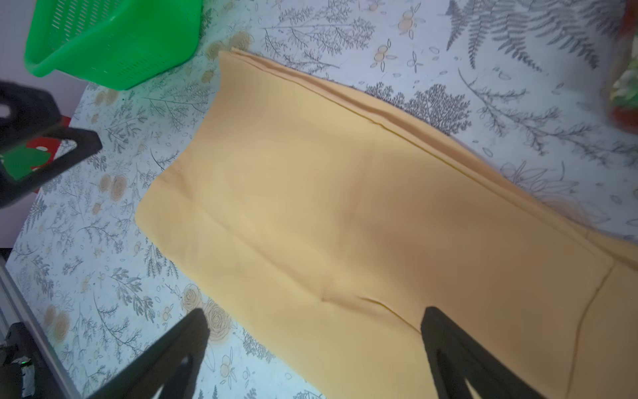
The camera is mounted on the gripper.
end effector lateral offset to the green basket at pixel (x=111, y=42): left by 243 mm
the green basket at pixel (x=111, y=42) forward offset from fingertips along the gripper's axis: 261 mm
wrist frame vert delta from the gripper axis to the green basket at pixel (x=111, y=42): up by 120 mm
